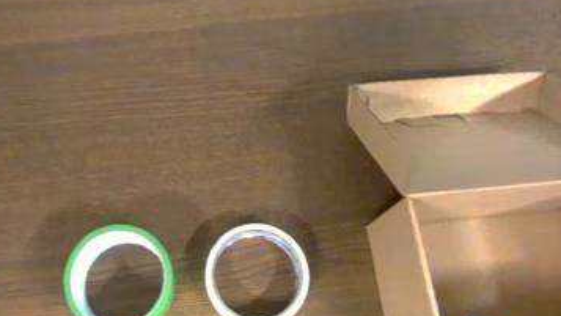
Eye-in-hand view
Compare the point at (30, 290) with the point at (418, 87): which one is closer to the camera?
point at (30, 290)
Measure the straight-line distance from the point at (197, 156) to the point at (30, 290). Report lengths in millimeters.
198
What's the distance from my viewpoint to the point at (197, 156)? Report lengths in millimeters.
500
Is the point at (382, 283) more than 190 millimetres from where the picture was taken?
yes
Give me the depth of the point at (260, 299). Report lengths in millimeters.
461
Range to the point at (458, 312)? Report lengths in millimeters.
481
